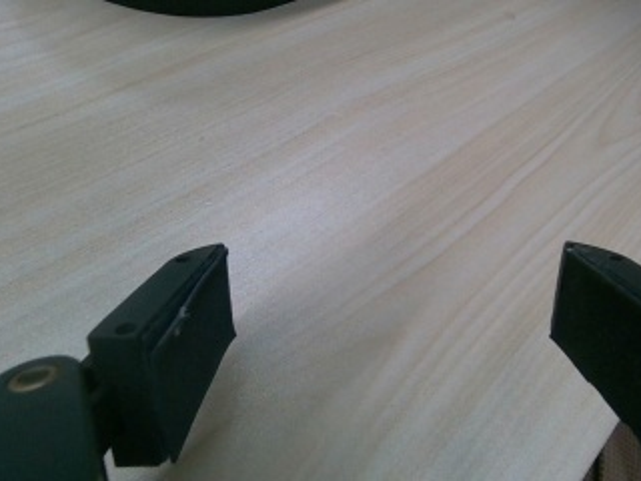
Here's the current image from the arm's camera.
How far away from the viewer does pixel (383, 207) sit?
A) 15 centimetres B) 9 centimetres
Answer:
A) 15 centimetres
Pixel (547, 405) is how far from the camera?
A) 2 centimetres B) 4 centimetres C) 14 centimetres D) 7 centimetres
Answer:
C) 14 centimetres
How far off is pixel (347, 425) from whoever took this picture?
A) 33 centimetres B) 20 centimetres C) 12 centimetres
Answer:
C) 12 centimetres
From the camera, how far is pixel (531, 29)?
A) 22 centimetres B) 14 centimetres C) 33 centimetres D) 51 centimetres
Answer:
A) 22 centimetres
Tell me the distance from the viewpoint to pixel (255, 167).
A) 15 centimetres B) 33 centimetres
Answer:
A) 15 centimetres
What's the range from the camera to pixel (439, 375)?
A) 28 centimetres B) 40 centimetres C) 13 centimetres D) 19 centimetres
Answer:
C) 13 centimetres
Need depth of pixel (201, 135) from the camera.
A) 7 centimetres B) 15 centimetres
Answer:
B) 15 centimetres
